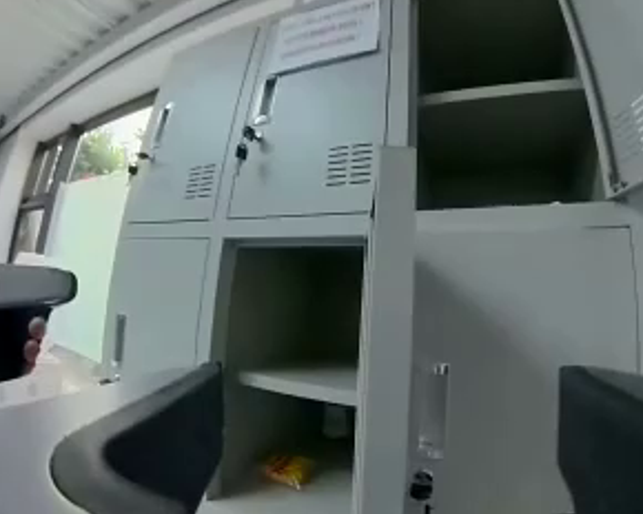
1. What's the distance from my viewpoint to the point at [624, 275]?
approximately 26.9 cm
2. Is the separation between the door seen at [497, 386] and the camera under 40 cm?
yes
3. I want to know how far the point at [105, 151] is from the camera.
approximately 248.3 cm
